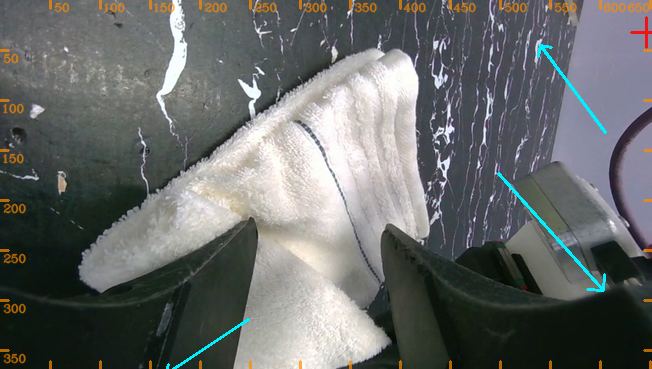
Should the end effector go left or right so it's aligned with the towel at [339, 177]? right
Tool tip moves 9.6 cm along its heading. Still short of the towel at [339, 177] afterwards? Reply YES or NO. NO
